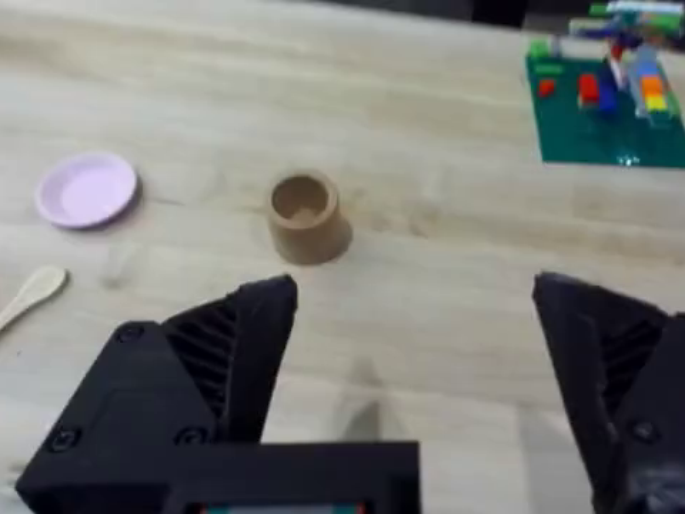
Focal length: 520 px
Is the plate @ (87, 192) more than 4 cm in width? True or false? true
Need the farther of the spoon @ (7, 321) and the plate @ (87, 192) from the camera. the plate
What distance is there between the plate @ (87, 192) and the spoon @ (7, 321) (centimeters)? 12.2 cm
